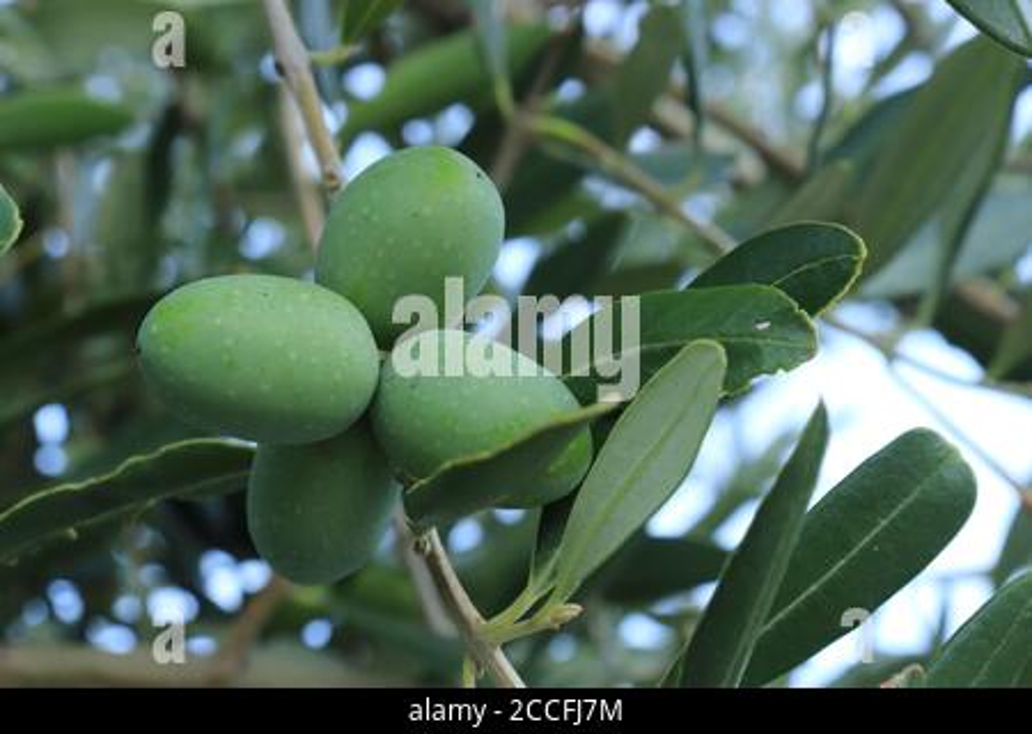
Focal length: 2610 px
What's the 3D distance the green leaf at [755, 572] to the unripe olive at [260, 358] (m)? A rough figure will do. 0.06 metres
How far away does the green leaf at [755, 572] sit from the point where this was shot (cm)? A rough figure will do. 26 centimetres
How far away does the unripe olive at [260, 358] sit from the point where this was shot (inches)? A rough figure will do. 9 inches
